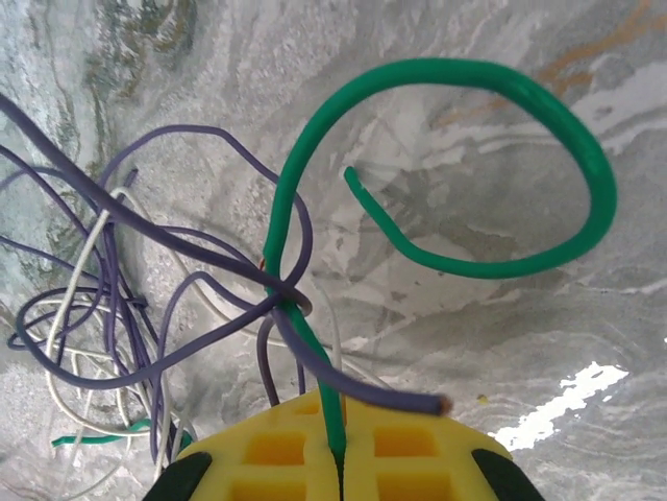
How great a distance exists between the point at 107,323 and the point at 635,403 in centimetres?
17.2

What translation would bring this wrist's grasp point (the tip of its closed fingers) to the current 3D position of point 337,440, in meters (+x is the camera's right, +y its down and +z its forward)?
(-0.001, -0.005, -0.028)

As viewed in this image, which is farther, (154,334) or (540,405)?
(154,334)

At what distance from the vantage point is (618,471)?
0.303ft

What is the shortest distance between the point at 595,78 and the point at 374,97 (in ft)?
0.136

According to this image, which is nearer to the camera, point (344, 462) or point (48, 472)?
point (344, 462)

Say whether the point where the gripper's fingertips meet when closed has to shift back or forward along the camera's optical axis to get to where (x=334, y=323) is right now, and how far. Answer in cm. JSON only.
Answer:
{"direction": "forward", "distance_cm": 2.1}

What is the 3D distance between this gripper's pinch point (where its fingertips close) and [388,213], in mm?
46

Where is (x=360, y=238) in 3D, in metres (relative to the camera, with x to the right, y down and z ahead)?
(0.006, -0.003, 0.102)

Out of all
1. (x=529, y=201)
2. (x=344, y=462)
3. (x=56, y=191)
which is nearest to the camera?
(x=344, y=462)

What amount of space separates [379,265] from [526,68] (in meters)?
0.052

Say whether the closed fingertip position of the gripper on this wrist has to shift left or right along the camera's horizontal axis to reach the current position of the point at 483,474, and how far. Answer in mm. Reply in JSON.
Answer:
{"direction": "right", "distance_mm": 20}

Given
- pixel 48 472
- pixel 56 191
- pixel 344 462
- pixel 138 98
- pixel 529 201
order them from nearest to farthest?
pixel 344 462
pixel 529 201
pixel 138 98
pixel 56 191
pixel 48 472

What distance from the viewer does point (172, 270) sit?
0.138 meters

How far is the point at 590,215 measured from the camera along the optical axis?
7.5cm

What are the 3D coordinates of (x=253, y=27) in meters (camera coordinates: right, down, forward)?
(-0.019, -0.053, 0.096)

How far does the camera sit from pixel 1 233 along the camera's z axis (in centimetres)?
18.1

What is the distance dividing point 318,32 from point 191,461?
0.087 meters

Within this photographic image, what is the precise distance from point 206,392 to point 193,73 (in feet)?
0.360

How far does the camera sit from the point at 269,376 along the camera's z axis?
12.9 cm

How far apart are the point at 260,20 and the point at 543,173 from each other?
0.237 feet

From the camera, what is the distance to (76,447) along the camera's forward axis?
0.219m

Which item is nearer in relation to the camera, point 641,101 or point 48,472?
point 641,101

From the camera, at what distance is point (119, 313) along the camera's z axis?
0.154m

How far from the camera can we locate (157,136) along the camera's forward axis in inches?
4.75

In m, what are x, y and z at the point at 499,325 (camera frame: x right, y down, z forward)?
(0.038, 0.017, 0.094)

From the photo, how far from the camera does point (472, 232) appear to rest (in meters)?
0.089
